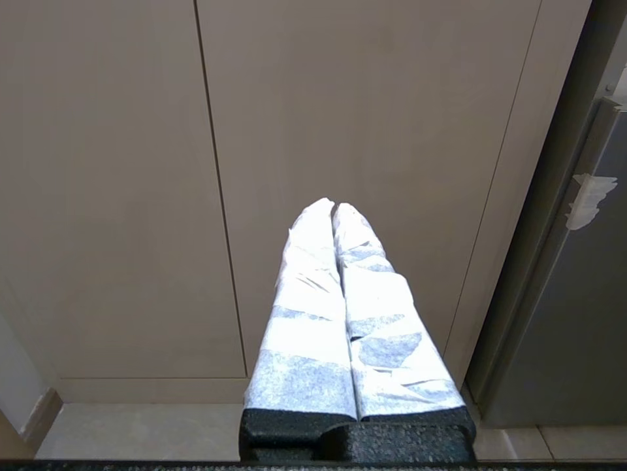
Measured from the camera, the spot at pixel <456, 36> is 751 millimetres away.
The camera sees the spot at pixel <482, 246> at a depth of 1031 millimetres.
The Euclidean distance from the spot at pixel <403, 131> to the beige cabinet doors at <333, 98> measures 156 millimetres.
